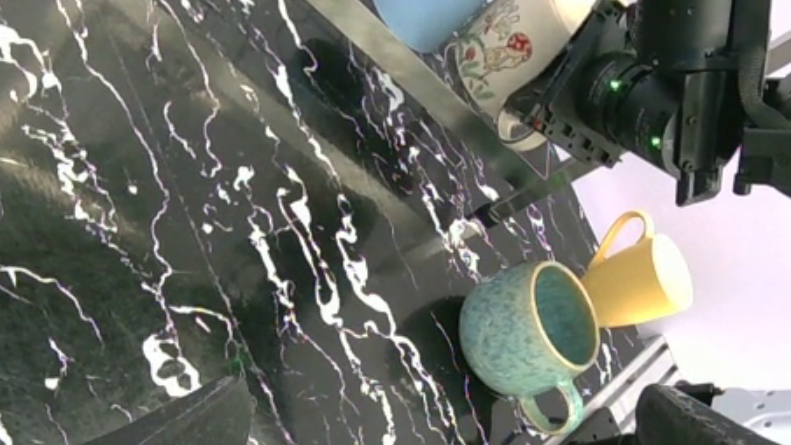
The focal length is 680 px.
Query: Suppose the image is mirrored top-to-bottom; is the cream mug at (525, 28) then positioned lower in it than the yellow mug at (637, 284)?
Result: yes
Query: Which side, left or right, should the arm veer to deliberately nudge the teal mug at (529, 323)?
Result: right
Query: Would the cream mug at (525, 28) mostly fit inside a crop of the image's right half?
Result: yes
